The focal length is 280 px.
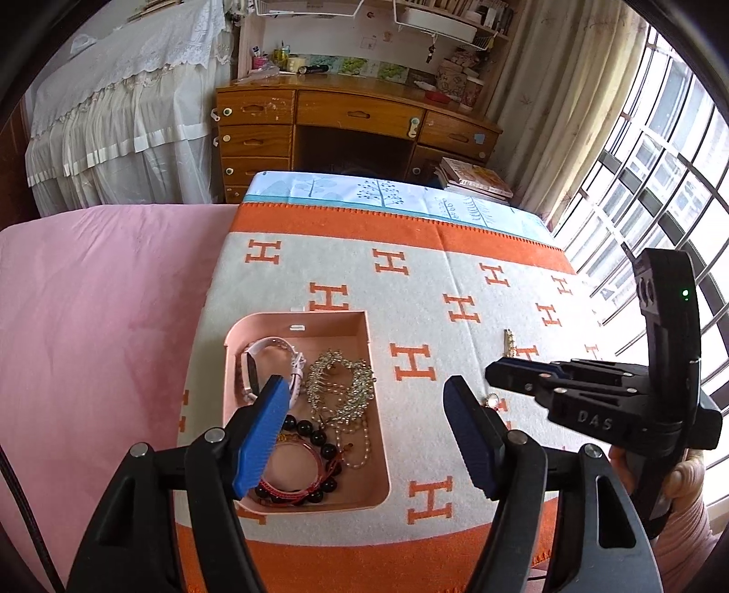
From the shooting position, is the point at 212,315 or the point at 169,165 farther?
the point at 169,165

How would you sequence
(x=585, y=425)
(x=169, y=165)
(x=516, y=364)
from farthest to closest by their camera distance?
(x=169, y=165) → (x=516, y=364) → (x=585, y=425)

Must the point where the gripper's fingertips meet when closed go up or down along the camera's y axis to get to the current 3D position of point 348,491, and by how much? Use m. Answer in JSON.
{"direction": "down", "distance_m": 0.126}

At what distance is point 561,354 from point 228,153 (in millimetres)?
1315

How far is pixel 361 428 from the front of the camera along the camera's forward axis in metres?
0.246

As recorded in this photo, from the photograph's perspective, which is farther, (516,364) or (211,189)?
(211,189)

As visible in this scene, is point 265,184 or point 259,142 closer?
point 265,184

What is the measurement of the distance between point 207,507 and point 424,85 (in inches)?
63.20

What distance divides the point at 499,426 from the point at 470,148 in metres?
1.214

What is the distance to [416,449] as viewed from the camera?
0.802 ft

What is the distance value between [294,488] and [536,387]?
208 millimetres

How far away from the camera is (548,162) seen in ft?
2.155

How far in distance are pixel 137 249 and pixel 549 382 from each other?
28.41 inches

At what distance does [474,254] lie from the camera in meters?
0.427

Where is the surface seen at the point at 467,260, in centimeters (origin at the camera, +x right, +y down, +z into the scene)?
(16.3, -7.6, 41.4)

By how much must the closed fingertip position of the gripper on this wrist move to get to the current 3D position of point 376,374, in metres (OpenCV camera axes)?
(0.014, 0.032, 0.154)

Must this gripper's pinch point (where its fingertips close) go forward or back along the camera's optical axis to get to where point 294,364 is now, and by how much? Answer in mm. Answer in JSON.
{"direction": "forward", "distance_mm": 114}

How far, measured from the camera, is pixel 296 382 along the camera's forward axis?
242mm

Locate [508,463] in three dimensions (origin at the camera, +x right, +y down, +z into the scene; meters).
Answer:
(0.042, 0.045, 0.065)

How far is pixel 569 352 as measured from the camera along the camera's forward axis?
1.136ft

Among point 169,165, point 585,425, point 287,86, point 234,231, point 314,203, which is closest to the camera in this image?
point 585,425

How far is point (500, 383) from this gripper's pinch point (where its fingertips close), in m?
0.109

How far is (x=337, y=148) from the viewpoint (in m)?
1.225

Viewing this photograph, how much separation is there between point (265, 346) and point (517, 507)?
0.849 feet

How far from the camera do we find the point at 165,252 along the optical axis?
0.478 m

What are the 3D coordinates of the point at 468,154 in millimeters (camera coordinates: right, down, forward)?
(448, -657, 998)

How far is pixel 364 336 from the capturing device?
0.262 m
